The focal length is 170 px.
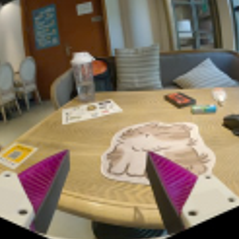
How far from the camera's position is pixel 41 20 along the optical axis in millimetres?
2730

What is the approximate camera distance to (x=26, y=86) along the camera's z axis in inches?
118.22

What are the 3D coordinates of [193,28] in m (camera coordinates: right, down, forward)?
(1.135, -1.299, 2.090)

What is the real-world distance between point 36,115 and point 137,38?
2.23 m

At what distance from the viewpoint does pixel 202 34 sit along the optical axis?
7.017 ft

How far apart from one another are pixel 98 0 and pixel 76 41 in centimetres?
88.0

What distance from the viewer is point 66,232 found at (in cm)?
84.9

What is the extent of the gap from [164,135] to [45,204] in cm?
38.3

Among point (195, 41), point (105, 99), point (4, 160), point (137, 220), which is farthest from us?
point (195, 41)

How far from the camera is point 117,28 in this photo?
262.6cm

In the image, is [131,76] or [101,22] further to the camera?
[101,22]

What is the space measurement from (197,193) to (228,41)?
2597 millimetres

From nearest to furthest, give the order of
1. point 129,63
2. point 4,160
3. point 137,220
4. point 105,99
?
point 137,220
point 4,160
point 105,99
point 129,63

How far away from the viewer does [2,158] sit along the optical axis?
38.1 centimetres

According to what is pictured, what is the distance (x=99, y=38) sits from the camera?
2.81 meters

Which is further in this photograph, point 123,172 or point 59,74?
point 59,74

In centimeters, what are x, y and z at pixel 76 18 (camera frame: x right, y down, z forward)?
(-77.5, -183.9, 266.0)

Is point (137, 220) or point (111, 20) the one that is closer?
point (137, 220)

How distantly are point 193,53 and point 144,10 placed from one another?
1395mm

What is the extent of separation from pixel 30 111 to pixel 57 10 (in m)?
2.07

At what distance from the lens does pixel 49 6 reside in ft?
8.44

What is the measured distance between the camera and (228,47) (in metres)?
1.92

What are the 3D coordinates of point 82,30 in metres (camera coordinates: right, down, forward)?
(-0.668, -1.625, 2.761)
